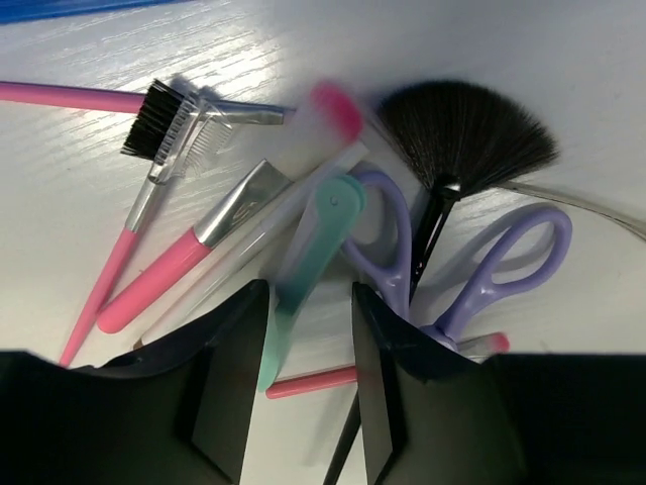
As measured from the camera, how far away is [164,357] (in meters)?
0.077

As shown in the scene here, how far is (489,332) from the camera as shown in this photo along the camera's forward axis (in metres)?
0.164

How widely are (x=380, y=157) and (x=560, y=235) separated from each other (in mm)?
73

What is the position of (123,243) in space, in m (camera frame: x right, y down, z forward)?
(-0.070, -0.001, 0.138)

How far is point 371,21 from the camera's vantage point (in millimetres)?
111

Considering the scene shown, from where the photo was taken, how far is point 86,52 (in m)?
0.112

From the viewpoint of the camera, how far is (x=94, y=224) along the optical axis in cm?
13.6

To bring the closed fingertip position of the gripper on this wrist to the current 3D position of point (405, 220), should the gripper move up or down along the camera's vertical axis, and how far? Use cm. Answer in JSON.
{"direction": "up", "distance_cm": 2.5}

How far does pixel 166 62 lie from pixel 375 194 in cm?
7.5

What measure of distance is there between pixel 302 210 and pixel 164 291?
0.194 ft

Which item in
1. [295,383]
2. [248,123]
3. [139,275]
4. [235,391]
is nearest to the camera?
[235,391]

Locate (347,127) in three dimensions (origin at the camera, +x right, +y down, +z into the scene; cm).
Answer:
(0.8, -3.7, 12.3)

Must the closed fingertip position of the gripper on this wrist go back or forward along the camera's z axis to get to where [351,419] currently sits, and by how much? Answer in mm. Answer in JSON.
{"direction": "forward", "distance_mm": 28}

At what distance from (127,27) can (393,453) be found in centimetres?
12.4

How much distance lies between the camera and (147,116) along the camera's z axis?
11.5cm

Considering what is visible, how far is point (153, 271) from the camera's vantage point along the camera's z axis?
0.140m

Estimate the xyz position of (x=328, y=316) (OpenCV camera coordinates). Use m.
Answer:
(0.002, 0.028, 0.157)

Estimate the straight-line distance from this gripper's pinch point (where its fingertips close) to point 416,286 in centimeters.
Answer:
4.2

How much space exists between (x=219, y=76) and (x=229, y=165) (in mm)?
27

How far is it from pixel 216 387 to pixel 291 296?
6.0 centimetres

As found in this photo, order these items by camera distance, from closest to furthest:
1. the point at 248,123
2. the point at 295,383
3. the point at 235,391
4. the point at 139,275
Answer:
the point at 235,391 < the point at 248,123 < the point at 139,275 < the point at 295,383

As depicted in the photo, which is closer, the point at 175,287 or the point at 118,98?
the point at 118,98

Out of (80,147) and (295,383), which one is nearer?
(80,147)

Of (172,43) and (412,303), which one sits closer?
(172,43)

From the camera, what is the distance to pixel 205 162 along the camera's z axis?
12.7 cm

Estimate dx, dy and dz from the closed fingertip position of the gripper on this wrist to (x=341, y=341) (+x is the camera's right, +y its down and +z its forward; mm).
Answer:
(14, 22, 14)

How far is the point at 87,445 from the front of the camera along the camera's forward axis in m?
0.044
